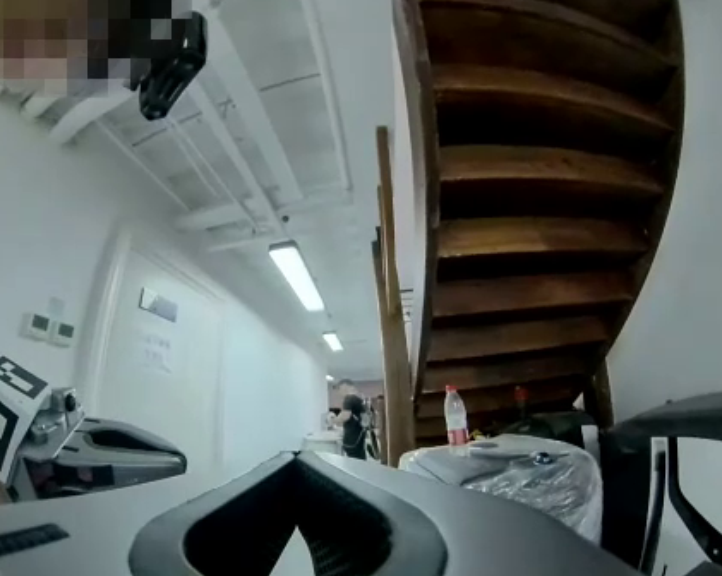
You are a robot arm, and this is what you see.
### How far apart, point to point, are the surface at (206, 393) and the surface at (386, 184)?
1.65 meters

### What's the camera-distance offset of the surface at (302, 223) beyond the surface at (206, 393)?
0.49 meters

### Which one is deeper in the image, the surface at (386, 184) or the surface at (259, 318)?
the surface at (259, 318)

### At what distance from the camera does the surface at (187, 304) appear?
1.38 meters

### In this image, is the surface at (335, 234) over 3 meters away from the camera?
no

### If I'm looking through this camera, how far away is the surface at (489, 306)?
1.12 meters

### Can you estimate how far the surface at (302, 223) is from the surface at (187, 304)?
1.01 meters

